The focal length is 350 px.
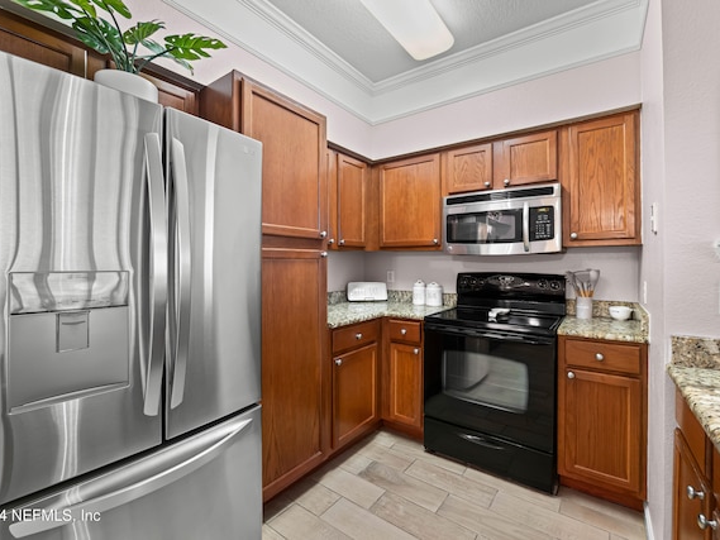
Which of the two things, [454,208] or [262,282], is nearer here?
[262,282]

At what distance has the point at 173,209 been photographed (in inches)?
47.2

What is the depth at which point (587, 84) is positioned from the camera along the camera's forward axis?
2420 millimetres

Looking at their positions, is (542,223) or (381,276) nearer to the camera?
(542,223)

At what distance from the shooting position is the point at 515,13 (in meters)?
2.38

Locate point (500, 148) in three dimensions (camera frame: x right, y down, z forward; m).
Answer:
(1.04, -0.89, 2.55)

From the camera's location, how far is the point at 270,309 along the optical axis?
1777 mm

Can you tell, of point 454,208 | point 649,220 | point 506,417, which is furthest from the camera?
point 454,208

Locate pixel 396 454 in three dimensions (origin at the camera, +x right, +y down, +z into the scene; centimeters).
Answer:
(26, 129, 244)

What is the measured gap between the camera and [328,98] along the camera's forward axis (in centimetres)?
295

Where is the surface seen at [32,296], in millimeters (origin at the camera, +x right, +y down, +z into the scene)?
(-846, 69, 919)

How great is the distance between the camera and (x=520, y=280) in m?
2.67

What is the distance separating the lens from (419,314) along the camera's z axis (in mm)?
2569

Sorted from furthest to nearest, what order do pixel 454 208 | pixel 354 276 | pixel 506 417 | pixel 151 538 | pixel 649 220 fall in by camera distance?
pixel 354 276, pixel 454 208, pixel 506 417, pixel 649 220, pixel 151 538

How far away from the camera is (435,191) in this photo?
2.84 metres

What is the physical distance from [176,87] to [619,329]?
8.99 ft

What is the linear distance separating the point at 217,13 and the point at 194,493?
250 cm

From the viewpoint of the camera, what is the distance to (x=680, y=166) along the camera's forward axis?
4.20 ft

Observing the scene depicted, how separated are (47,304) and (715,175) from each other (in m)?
2.16

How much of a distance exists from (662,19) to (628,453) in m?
2.00

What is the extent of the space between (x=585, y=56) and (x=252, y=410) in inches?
121

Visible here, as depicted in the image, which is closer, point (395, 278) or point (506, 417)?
point (506, 417)

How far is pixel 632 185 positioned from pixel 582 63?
3.27 ft
